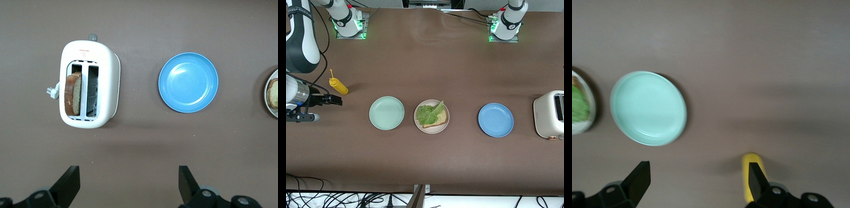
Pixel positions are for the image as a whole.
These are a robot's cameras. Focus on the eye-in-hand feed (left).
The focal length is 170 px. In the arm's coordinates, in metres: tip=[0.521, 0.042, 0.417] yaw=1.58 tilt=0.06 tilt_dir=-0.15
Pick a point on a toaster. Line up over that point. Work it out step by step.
Toaster: at (106, 82)
Where the gripper would land: (139, 105)
Offset right in the picture ≈ -0.075 m
Offset up in the picture ≈ 0.081 m
Picture right, in the arm's axes = (cos(yaw), sin(yaw)) = (cos(1.58), sin(1.58)) = (-0.009, 1.000)
Picture up, in the arm's axes = (-sin(yaw), cos(yaw)) = (-1.000, -0.009)
Move = offset right × picture right + offset up × picture up = -0.075 × (-0.009, 1.000) + 0.081 × (-1.000, -0.009) = (-0.080, -0.076) m
Target = tip + move = (0.521, 0.042) + (-0.080, -0.076) = (0.441, -0.034) m
Length of the move = √((-0.080)² + (-0.076)²) = 0.110 m
Already lined up (within 0.02 m)? 0.110 ≥ 0.02, so no
